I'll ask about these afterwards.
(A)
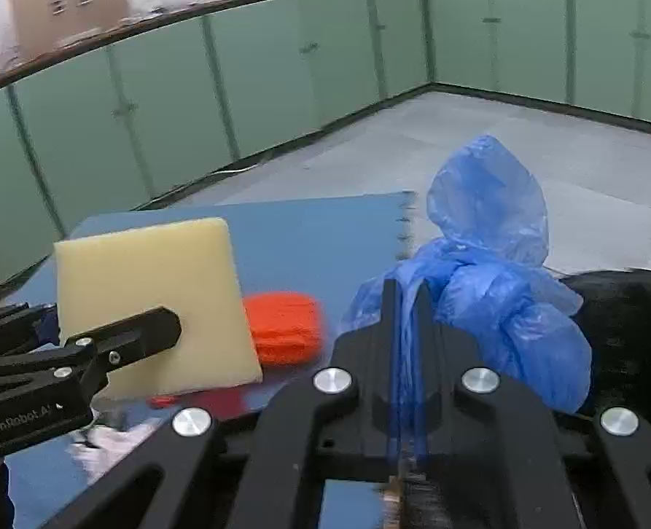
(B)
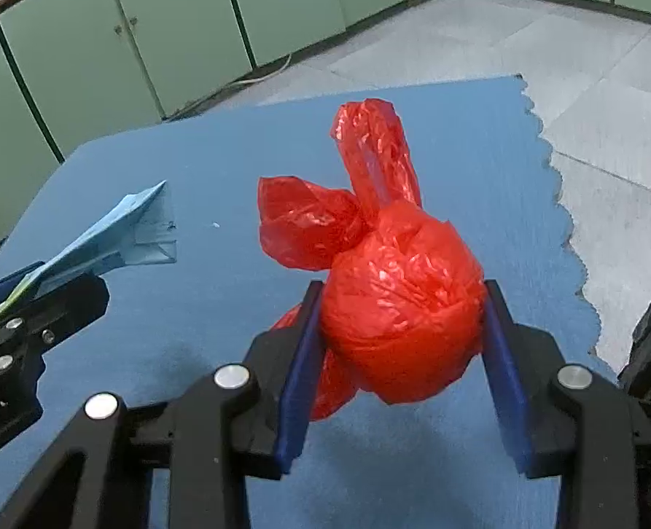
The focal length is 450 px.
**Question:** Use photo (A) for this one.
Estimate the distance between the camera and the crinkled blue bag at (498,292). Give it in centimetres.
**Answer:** About 10.9 cm

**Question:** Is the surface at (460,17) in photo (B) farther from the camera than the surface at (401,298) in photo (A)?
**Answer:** Yes

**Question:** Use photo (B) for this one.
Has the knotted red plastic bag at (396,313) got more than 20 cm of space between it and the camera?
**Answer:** No

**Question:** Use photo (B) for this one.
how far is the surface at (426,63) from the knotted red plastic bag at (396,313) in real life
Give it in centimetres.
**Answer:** About 160.2 cm

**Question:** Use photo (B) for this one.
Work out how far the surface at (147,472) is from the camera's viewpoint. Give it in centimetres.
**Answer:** About 7.7 cm

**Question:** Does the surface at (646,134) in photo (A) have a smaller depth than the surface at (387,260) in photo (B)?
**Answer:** No

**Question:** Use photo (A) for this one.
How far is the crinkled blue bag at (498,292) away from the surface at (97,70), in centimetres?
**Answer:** About 174.9 cm

